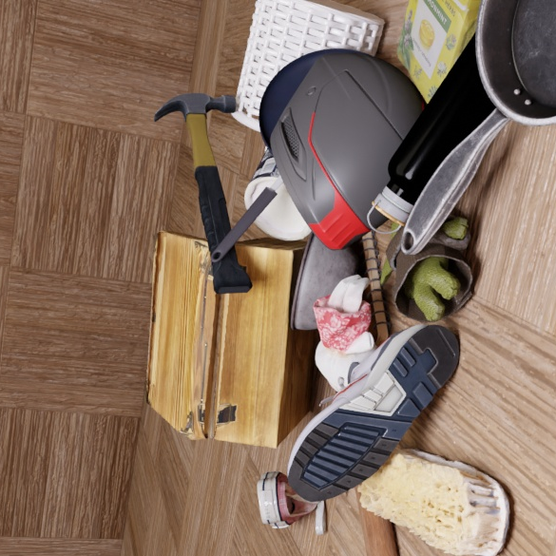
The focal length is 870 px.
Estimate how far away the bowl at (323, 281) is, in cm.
115.5
